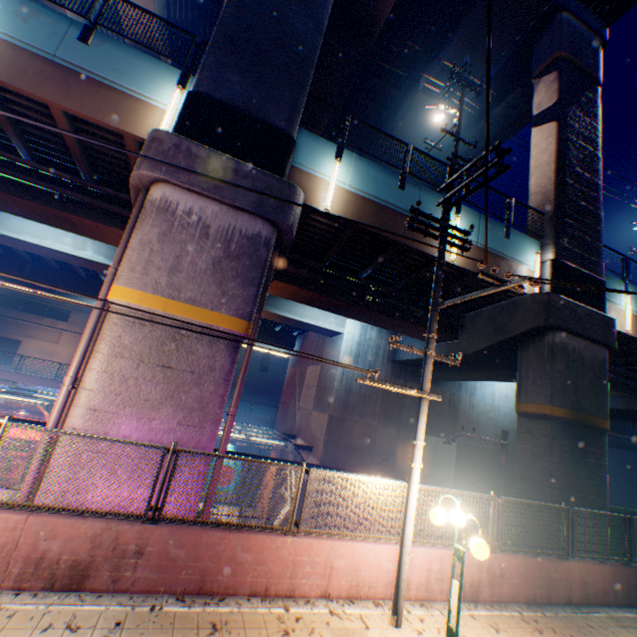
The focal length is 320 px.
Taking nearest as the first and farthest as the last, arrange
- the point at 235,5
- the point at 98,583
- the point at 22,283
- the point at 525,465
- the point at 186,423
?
the point at 98,583 < the point at 186,423 < the point at 235,5 < the point at 525,465 < the point at 22,283

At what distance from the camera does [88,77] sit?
8.43 m

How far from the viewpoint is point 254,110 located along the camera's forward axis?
30.0 feet

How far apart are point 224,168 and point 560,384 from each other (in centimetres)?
1320

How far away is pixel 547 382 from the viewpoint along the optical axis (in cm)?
1146

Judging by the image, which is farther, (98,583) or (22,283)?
(22,283)

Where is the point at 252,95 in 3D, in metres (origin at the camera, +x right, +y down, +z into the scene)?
(-1.92, -6.47, 9.22)

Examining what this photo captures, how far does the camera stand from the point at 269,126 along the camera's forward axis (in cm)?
916

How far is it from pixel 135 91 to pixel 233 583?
11.9 meters

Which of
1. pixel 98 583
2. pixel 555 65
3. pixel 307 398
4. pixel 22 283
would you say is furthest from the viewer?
pixel 22 283

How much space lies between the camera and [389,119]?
2500 centimetres

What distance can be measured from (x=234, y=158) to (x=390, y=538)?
984 cm

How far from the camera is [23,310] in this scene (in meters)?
41.6

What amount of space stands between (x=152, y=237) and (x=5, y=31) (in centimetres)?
647

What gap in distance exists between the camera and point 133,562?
5141mm

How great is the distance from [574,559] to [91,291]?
3084 cm

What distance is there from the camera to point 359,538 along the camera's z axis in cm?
660

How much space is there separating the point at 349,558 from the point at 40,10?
49.6ft

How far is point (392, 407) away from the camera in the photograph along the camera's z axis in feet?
64.6

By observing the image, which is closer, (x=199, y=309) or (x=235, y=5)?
(x=199, y=309)

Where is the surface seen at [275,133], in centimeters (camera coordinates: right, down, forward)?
(-125, -532, 918)

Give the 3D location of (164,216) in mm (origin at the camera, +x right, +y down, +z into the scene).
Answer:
(-3747, -2486, 7762)

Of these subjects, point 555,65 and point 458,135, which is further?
point 555,65
